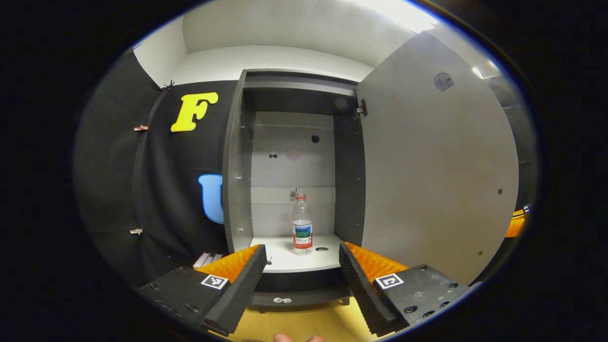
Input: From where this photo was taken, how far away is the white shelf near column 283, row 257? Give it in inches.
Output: 16.1 in
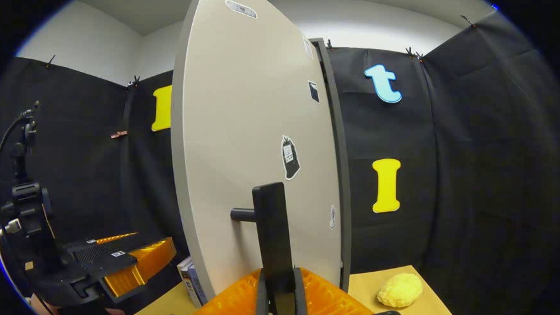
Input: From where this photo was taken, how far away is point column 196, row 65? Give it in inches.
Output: 4.9 in
